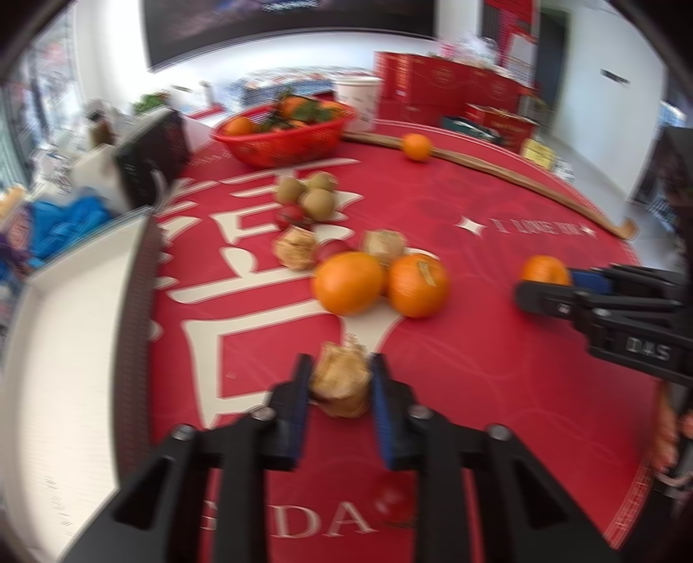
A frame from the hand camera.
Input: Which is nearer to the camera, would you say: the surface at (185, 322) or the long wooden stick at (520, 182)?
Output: I'd say the surface at (185, 322).
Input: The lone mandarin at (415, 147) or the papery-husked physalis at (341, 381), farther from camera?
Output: The more distant is the lone mandarin.
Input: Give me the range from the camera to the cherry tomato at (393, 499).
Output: The depth is 8 centimetres.
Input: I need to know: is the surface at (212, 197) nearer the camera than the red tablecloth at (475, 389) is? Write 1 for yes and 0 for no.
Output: 0
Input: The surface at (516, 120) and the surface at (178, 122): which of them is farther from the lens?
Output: The surface at (516, 120) sits farther back.
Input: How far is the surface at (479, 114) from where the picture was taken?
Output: It's roughly 98 centimetres from the lens.
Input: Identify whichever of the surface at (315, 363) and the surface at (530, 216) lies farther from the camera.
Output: The surface at (530, 216) is further away.
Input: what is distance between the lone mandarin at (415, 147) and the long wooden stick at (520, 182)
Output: They're about 14 centimetres apart.
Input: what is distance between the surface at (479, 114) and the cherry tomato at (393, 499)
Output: approx 150 centimetres
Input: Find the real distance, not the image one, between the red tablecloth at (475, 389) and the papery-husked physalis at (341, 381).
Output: It's about 7 centimetres.
